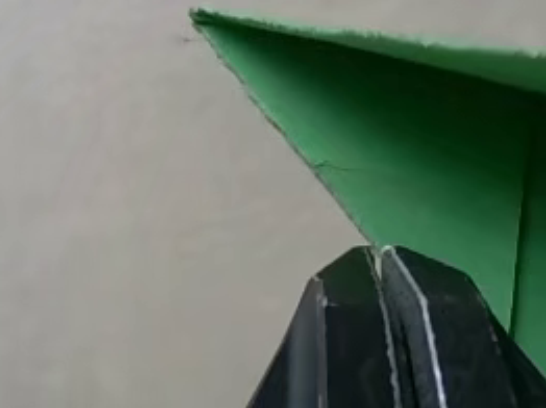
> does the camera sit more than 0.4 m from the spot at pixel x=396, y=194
nope
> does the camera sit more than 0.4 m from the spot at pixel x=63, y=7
nope
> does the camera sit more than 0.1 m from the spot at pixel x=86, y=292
yep
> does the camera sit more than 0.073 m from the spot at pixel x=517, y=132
yep
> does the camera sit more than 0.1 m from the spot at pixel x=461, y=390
nope
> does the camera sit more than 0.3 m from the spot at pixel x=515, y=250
nope
